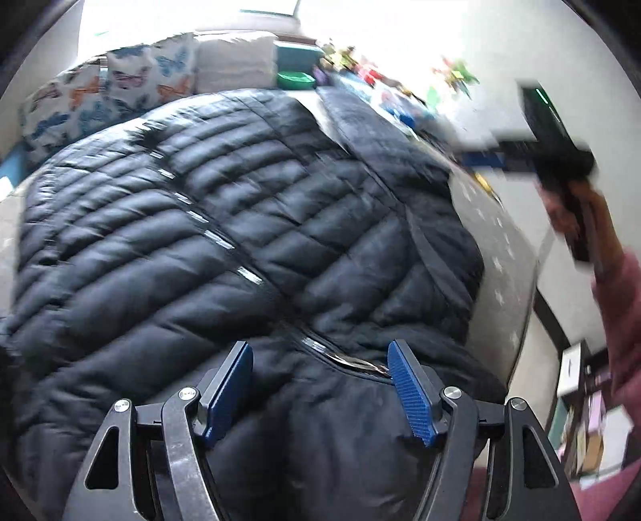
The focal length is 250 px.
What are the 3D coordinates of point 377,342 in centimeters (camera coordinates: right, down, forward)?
(4.1, 4.5, 16.0)

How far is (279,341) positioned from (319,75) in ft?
6.743

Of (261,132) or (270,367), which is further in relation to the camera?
(261,132)

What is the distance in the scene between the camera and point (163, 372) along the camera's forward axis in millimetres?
110

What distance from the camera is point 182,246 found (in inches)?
5.80

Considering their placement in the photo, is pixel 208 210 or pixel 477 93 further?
pixel 477 93

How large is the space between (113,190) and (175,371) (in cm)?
16.9

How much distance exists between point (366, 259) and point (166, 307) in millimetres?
146

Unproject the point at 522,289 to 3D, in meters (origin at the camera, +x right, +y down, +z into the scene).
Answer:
(0.363, 0.022, 0.326)

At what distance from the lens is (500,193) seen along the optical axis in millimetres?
1258

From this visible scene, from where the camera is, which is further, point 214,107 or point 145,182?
point 214,107

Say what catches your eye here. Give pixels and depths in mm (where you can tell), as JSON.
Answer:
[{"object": "green bowl", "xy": [295, 80], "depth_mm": 1357}, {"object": "pink sleeve", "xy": [617, 296]}, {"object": "grey star-printed bed cover", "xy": [497, 256], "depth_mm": 347}, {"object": "black quilted puffer jacket", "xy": [224, 240], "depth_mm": 163}]

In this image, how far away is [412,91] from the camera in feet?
4.071

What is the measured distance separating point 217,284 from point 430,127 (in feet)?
5.879

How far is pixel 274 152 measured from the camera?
22.7 cm

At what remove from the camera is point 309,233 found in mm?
184

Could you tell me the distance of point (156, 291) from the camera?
0.125m

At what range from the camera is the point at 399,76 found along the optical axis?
1.234m
